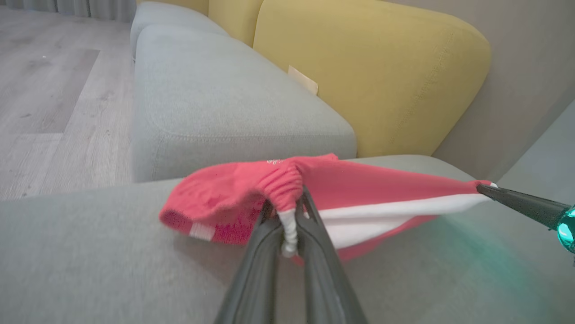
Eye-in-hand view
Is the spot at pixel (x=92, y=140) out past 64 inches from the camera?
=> No.
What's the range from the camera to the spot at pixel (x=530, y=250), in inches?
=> 12.5 inches.
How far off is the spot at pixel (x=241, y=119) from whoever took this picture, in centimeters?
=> 47.4 centimeters.
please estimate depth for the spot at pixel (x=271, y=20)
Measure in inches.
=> 44.5 inches.
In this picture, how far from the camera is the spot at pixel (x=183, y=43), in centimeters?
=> 80.7 centimeters.
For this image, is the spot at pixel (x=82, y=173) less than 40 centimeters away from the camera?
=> No.
